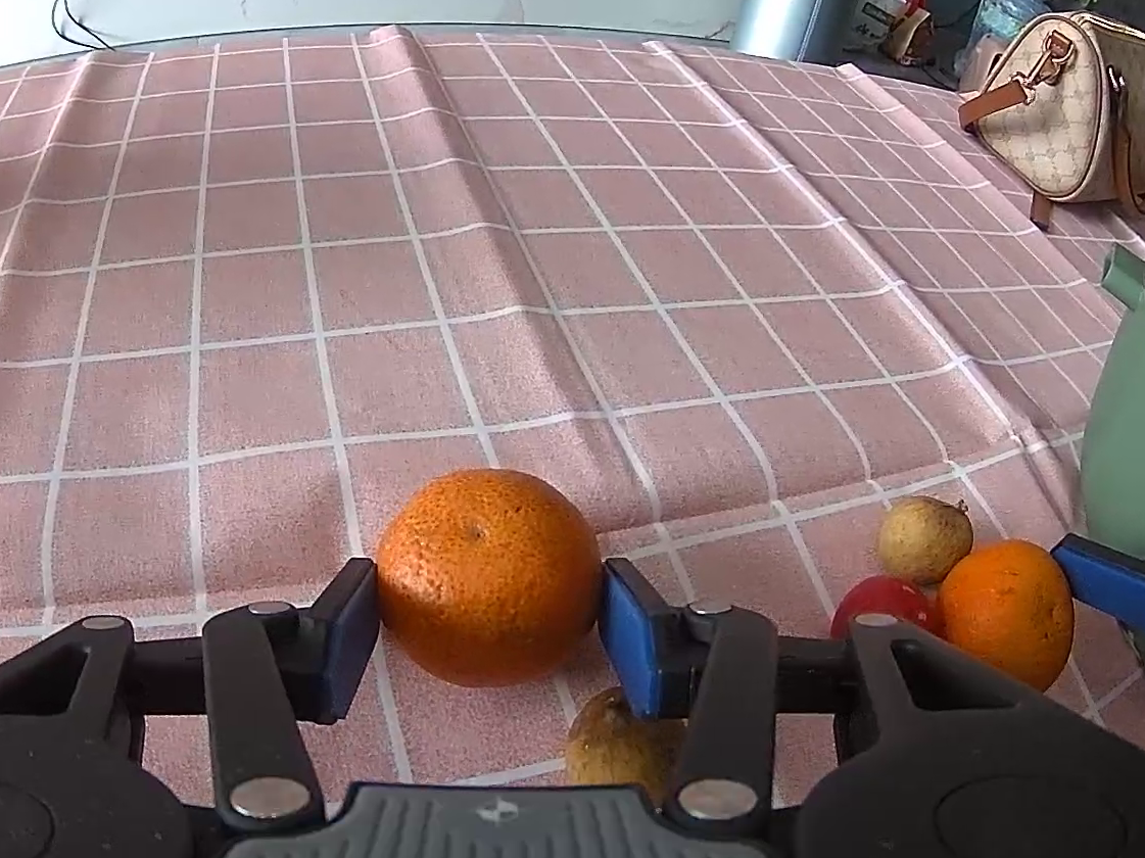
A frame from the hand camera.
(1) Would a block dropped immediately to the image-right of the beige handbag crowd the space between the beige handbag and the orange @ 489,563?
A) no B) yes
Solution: A
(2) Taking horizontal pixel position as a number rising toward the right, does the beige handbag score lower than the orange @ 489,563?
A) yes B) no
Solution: B
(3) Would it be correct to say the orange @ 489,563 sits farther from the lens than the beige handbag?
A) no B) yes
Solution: A
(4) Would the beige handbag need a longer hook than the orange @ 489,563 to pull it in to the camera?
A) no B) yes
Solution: B
